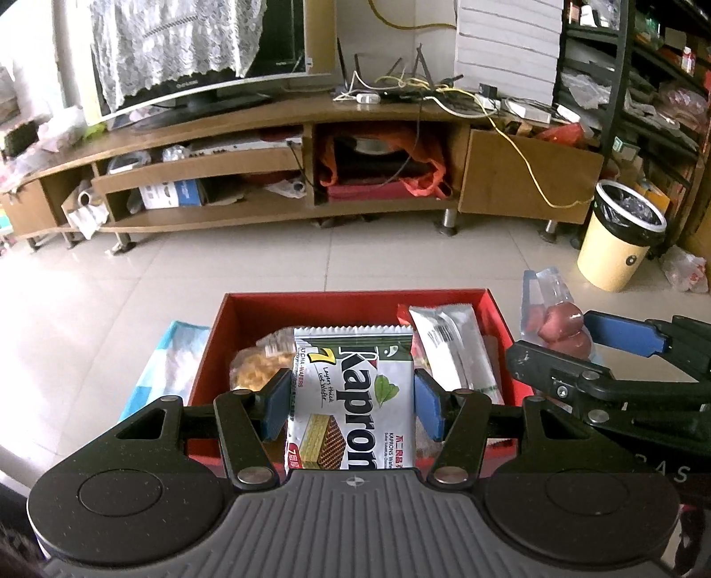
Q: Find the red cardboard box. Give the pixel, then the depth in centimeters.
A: (x=351, y=302), 33.9 cm
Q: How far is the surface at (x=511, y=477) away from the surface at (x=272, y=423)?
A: 8.1 cm
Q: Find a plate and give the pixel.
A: no plate in this image
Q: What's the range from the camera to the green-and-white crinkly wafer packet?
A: 13.8 cm
